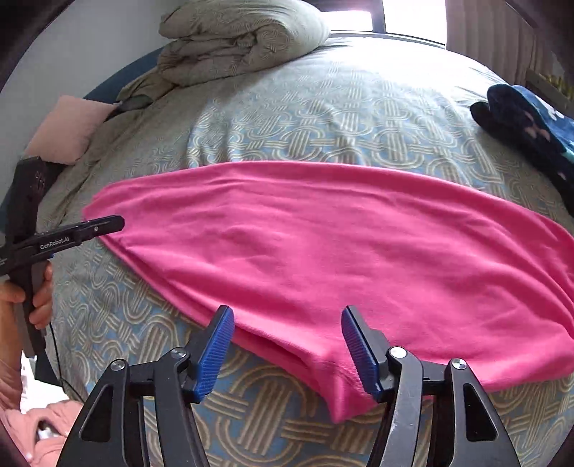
pixel x=462, y=272 vs pixel x=220, y=151 closest	pixel x=462, y=272
spatial distance pixel x=189, y=394 to pixel x=374, y=81	54.9 cm
pixel x=374, y=81 distance to camera	34.5 cm
pixel x=286, y=298 observed depth	16.5 cm
lens-to-pixel x=464, y=255 distance	14.2 cm
viewer distance to pixel x=189, y=394	5.8 cm
pixel x=245, y=310 depth value	16.6 cm
pixel x=464, y=255–pixel x=286, y=298 distance	15.2 cm
